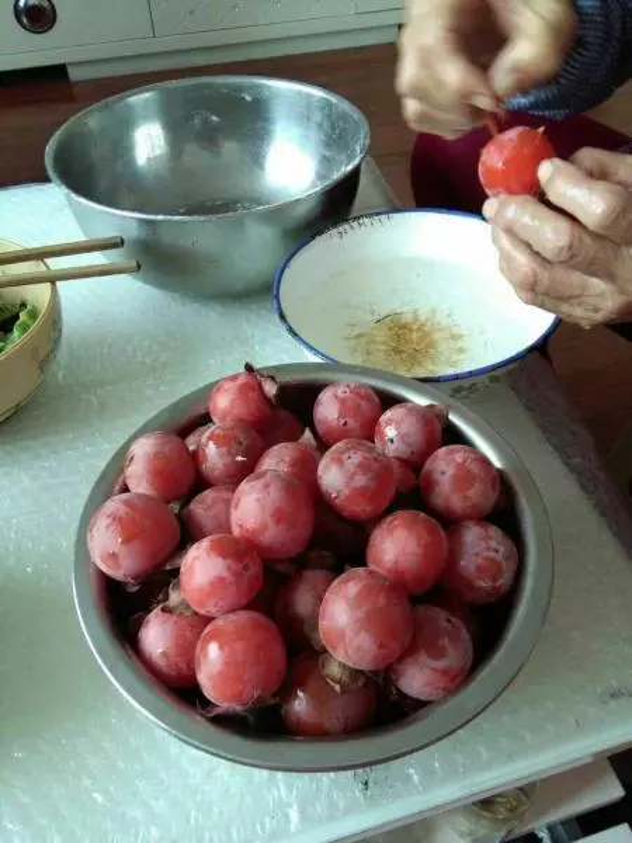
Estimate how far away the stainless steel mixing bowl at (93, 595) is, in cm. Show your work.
Edges: (73, 568), (552, 568)
Physical size ≈ 25.3 cm
Size in the image = 552 − 73 = 479 px
Focal length ≈ 870 px
Distance = focal length × physical size ÷ size in the image = 870 × 25.3 ÷ 479 = 46.0 cm
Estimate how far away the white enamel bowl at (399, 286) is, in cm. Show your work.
Edges: (282, 264), (558, 320)
Physical size ≈ 27.0 cm
Size in the image = √((558 − 282)² + (320 − 264)²) = 282 px
Distance = focal length × physical size ÷ size in the image = 870 × 27.0 ÷ 282 = 83.3 cm
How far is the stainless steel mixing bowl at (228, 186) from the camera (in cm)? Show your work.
Edges: (44, 151), (368, 149)
Physical size ≈ 35.8 cm
Size in the image = √((368 − 44)² + (151 − 149)²) = 324 px
Distance = focal length × physical size ÷ size in the image = 870 × 35.8 ÷ 324 = 96.1 cm
